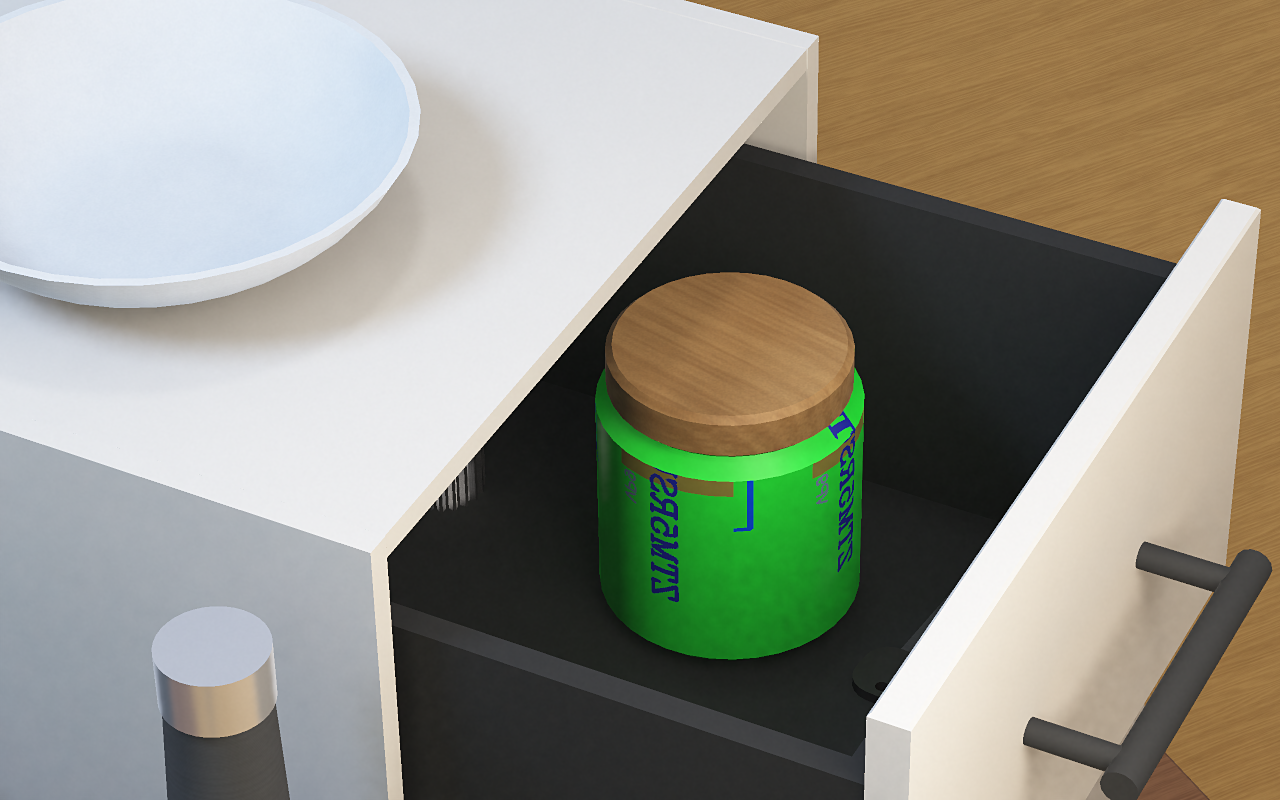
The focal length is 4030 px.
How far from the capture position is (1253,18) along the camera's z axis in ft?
9.529

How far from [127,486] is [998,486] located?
31.3 cm

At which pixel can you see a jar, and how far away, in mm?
(729, 466), 1154 mm

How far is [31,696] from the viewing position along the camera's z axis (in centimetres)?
112.2

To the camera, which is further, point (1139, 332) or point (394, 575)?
point (394, 575)

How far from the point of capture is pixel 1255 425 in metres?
2.535

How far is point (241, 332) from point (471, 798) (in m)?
0.141

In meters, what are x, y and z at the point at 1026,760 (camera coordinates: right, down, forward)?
(0.104, 0.097, 1.087)

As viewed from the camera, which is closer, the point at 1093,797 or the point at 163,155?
the point at 163,155

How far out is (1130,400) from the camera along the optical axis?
1082 millimetres

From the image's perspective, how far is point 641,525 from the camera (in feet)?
3.862

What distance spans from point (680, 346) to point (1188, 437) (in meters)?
0.149

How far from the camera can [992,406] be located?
1.228 metres

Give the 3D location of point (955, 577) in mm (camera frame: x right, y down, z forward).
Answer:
(97, 54, 1233)

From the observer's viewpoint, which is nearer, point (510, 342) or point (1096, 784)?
point (510, 342)

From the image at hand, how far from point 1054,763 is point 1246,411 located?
146.0 cm

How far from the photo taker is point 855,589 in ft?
3.988

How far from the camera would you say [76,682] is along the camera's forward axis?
1108mm
